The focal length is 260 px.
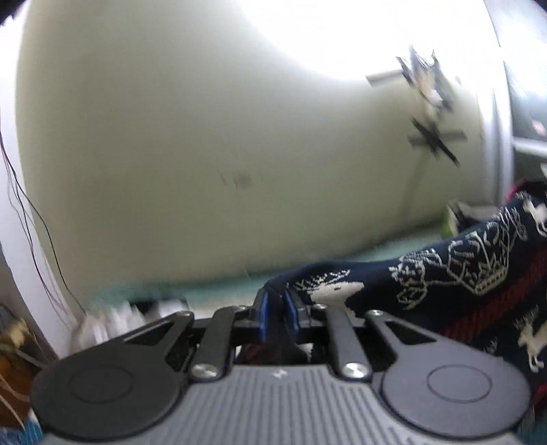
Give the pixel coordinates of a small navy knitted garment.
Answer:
(454,270)

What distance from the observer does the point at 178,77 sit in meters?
0.434

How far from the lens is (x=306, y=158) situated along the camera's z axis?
536mm

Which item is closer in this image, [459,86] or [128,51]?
[128,51]

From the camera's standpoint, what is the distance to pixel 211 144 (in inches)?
19.50

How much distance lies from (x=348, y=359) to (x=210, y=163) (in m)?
0.505

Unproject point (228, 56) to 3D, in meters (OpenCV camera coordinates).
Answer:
(-0.105, -0.377, 0.437)

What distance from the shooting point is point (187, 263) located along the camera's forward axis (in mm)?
565

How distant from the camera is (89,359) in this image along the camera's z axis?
5.6 centimetres

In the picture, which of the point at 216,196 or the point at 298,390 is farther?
the point at 216,196

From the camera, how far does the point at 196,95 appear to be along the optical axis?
455mm

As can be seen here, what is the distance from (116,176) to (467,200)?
0.977m

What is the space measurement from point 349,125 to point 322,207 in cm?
20.0

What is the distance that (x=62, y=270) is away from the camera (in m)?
0.508

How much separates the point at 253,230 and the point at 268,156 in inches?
6.50

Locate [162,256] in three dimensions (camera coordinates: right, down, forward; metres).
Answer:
(-0.269, 0.050, 0.550)

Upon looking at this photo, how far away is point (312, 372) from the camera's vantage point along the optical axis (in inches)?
2.52

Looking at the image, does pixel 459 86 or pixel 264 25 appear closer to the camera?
pixel 264 25

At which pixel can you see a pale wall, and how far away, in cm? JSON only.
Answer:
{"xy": [204, 136], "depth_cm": 48.7}
